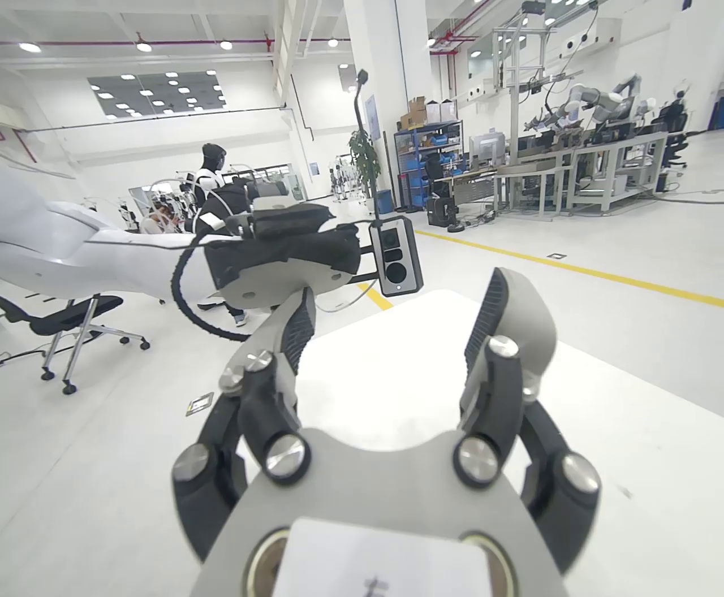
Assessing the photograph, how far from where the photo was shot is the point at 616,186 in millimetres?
3058

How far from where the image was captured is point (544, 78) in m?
3.567

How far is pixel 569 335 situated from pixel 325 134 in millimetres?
6961

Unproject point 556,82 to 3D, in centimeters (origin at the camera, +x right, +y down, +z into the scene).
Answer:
(253.0, -288.6, 370.7)

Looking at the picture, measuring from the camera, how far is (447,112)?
4.411 m

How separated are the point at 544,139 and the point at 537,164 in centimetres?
67.4

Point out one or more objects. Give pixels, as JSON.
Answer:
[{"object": "zip tie", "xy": [363, 76]}]

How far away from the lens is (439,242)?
3.310 meters

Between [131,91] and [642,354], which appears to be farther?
[131,91]

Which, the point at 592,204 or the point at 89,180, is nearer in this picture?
the point at 592,204

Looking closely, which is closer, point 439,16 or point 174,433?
point 174,433

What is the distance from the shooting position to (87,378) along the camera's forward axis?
2005 millimetres

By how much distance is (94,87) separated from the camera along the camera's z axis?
16.409 feet

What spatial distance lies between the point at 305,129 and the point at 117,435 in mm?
6814

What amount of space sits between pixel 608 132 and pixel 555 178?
0.673m

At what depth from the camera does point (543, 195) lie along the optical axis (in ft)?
10.530

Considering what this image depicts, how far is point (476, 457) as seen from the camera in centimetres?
5.8

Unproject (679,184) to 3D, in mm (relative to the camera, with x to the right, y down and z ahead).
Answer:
(4135, -1326, 3522)
